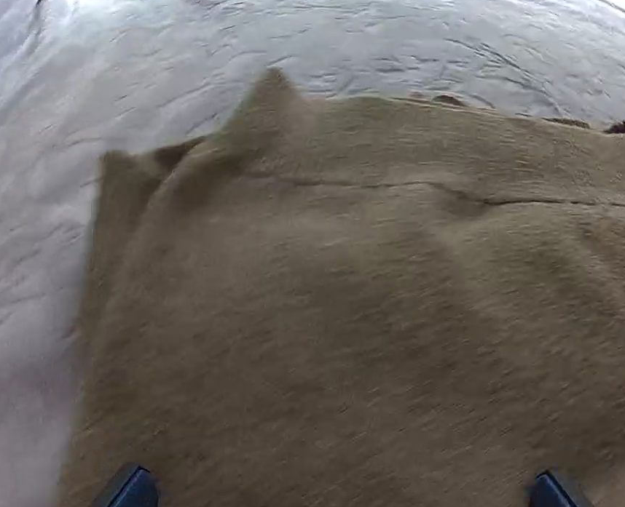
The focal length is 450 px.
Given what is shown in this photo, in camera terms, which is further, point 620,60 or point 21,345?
point 620,60

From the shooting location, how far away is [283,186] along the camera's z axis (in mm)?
172

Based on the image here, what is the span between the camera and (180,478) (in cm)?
10.0

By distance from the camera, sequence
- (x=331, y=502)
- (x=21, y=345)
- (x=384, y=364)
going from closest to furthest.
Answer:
(x=331, y=502), (x=384, y=364), (x=21, y=345)

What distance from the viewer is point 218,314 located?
0.425 feet

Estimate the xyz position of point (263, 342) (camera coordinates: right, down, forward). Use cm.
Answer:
(-1.4, 2.5, 12.2)

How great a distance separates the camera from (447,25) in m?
0.340

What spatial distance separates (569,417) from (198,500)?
0.334ft

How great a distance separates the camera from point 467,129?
20.6cm

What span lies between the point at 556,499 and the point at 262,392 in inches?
3.11

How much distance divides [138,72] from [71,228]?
7.16 inches

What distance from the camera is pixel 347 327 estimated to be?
124 mm

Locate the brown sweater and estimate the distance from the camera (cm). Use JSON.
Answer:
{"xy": [409, 354], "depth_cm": 11.9}

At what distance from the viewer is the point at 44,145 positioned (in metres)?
0.253

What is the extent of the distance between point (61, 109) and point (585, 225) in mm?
337

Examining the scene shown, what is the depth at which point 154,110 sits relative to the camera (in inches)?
10.35

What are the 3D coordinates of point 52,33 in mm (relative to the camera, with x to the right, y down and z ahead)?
(-323, -294, 452)
